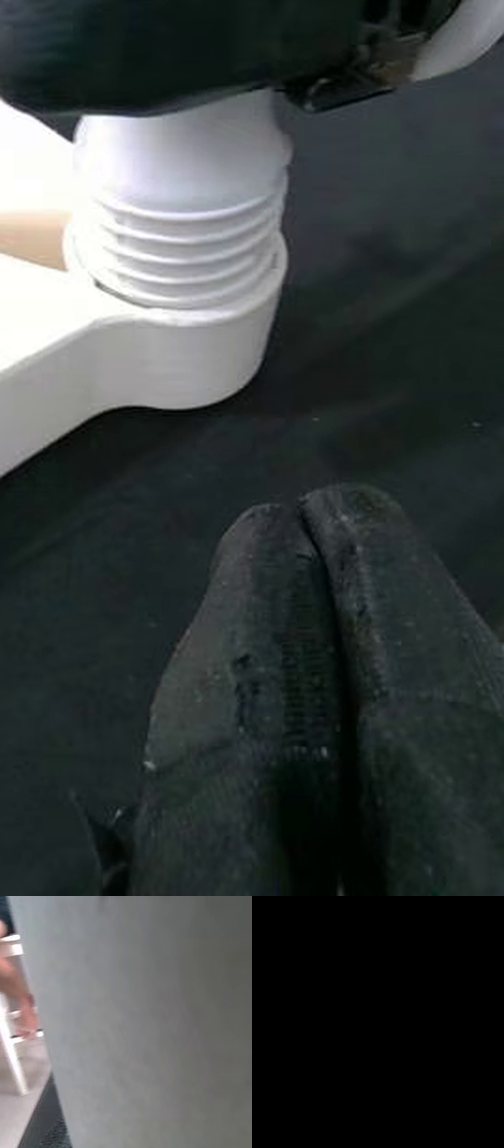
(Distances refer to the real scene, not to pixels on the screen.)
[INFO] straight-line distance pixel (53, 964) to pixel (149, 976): 1.6 centimetres.
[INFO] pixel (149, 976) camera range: 4.7 centimetres.
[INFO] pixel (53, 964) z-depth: 5.4 centimetres.
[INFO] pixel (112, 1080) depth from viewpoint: 5.6 centimetres.
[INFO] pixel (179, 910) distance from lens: 4.3 centimetres.
